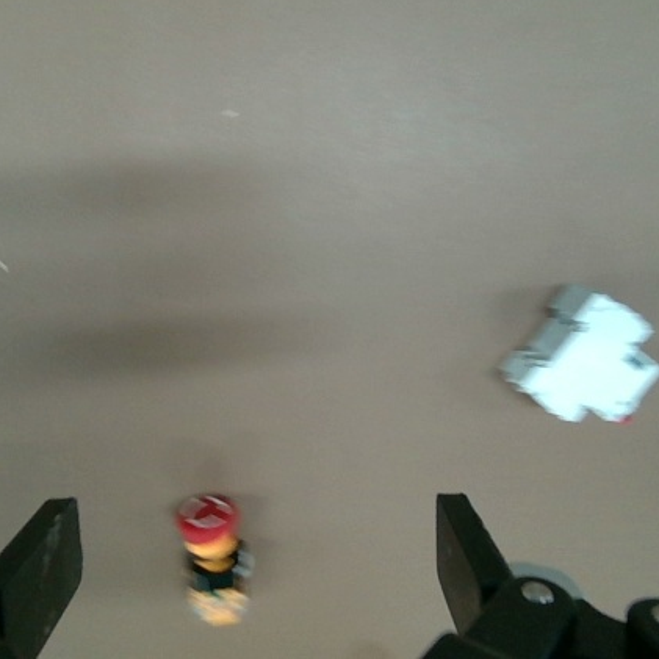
jaw tip to the white block distance	11.0 in.
